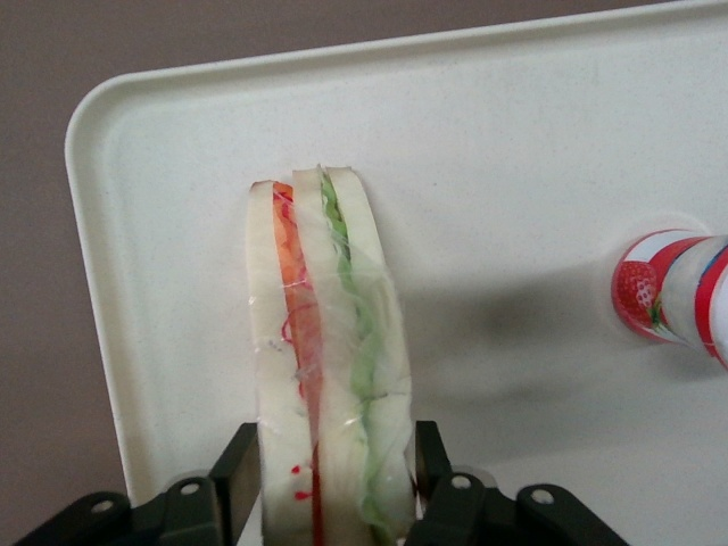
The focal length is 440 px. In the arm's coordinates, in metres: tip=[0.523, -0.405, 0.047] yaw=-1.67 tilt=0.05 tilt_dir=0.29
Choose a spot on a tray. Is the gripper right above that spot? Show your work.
Tray: at (516, 150)
Spot straight below the gripper: (334, 420)
Error right in the picture ≈ 0.078 m
Error up in the picture ≈ 0.103 m
Picture right, in the arm's axes = (cos(yaw), sin(yaw)) = (cos(-1.67), sin(-1.67)) = (-0.099, -0.995)
Picture up, in the arm's axes = (-sin(yaw), cos(yaw)) = (0.995, -0.099)
Move = error right · picture right + error up · picture up = 0.078 · (-0.099, -0.995) + 0.103 · (0.995, -0.099) = (0.095, -0.088) m
New position = tip + move = (0.523, -0.405) + (0.095, -0.088) = (0.618, -0.493) m
Distance to move = √(0.095² + (-0.088)²) = 0.129 m
Lined up (within 0.02 m)? 0.129 ≥ 0.02, so no
